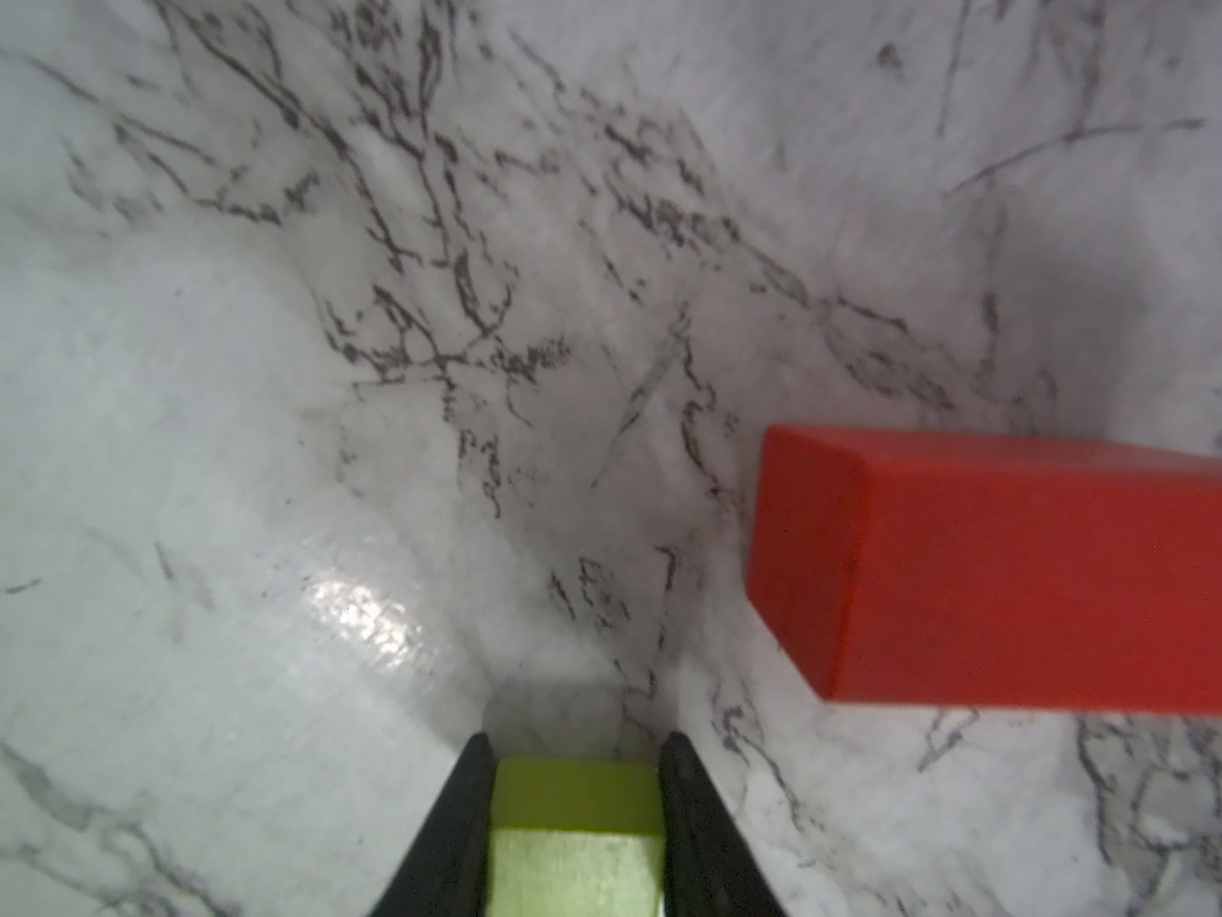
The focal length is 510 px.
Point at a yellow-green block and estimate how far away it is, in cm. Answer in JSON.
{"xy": [580, 826], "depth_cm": 7.5}
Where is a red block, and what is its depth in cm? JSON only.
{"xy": [987, 571], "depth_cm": 6.1}
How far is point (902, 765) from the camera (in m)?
0.101
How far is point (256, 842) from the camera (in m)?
0.101
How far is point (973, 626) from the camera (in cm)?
6.3
